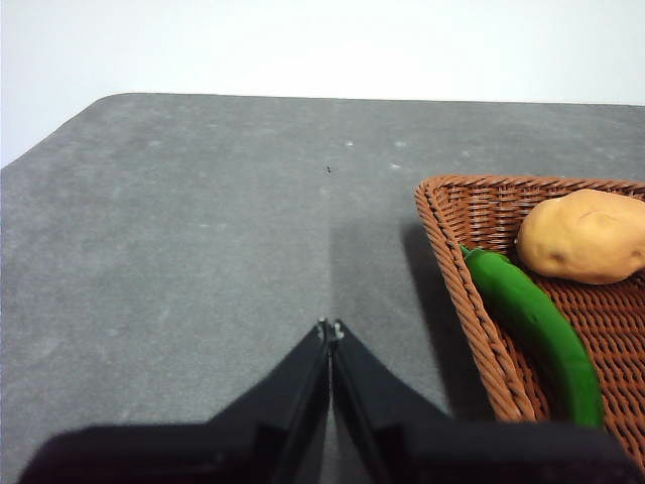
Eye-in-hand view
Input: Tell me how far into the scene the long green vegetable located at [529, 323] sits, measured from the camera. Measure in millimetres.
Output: 259 mm
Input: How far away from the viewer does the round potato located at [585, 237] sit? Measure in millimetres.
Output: 296 mm
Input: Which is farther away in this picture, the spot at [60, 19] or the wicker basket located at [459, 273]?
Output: the spot at [60, 19]
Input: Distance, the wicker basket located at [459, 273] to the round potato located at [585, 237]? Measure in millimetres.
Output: 103 mm
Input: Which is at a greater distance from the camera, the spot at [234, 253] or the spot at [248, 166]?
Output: the spot at [248, 166]
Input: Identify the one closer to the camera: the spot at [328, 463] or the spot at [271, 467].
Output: the spot at [271, 467]
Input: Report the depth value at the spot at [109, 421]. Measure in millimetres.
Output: 238 mm
